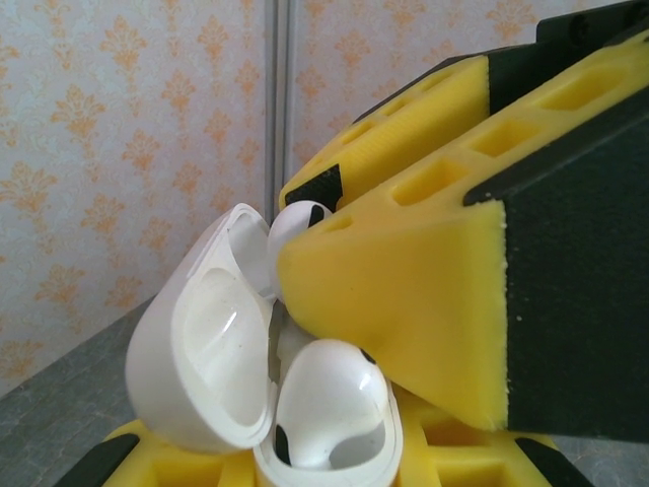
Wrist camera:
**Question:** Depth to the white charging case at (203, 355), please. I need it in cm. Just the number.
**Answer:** 5.4

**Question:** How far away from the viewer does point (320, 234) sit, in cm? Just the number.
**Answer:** 6.4

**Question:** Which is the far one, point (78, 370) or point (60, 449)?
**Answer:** point (78, 370)

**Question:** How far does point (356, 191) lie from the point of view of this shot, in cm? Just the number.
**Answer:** 9.9

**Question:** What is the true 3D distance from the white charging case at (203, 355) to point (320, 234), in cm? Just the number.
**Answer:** 2.5

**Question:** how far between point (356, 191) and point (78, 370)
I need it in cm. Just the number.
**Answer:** 51.9

